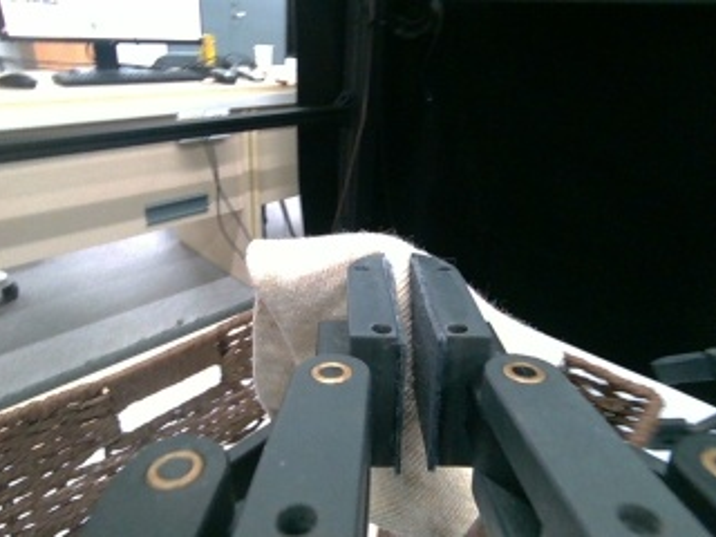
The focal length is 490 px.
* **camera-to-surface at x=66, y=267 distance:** 1.97 meters
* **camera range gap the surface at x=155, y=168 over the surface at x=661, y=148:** 0.37 meters
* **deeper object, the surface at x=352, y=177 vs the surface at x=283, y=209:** the surface at x=283, y=209
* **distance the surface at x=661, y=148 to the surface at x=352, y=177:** 0.87 meters
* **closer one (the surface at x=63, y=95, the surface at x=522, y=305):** the surface at x=63, y=95
